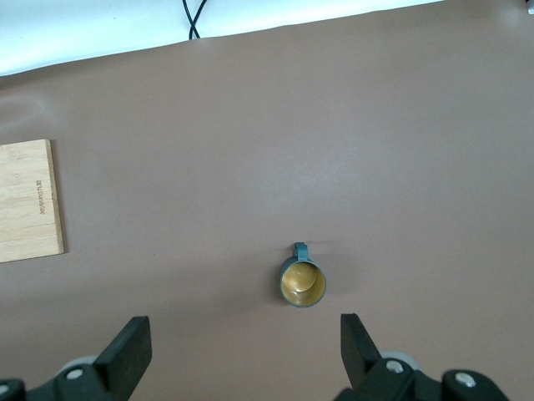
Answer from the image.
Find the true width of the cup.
3.4 inches

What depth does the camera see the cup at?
25.8 inches

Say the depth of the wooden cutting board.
25.7 inches

